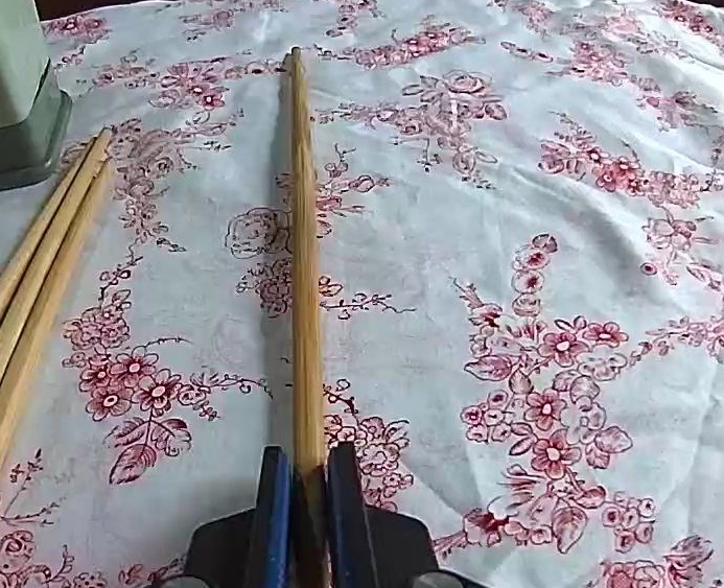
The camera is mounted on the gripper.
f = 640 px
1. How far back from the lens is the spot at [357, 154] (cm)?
20.6 cm.
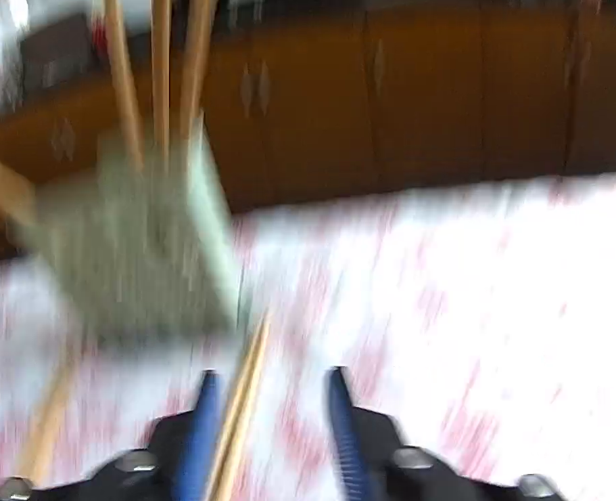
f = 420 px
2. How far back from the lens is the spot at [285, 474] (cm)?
21.2 cm.
